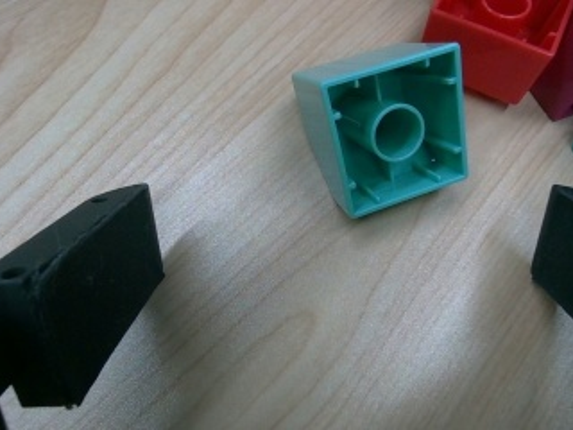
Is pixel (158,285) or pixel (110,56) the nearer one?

pixel (158,285)

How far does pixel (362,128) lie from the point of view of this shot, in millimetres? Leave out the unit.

90

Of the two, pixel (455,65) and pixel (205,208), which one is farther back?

pixel (205,208)

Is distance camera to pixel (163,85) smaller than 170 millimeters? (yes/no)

yes

